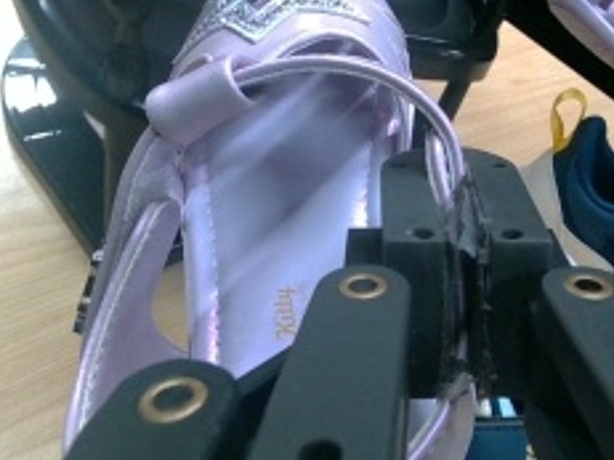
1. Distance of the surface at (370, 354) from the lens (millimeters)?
64 millimeters
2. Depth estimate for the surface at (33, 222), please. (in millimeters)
319 millimeters
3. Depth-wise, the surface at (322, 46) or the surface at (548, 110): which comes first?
the surface at (322, 46)
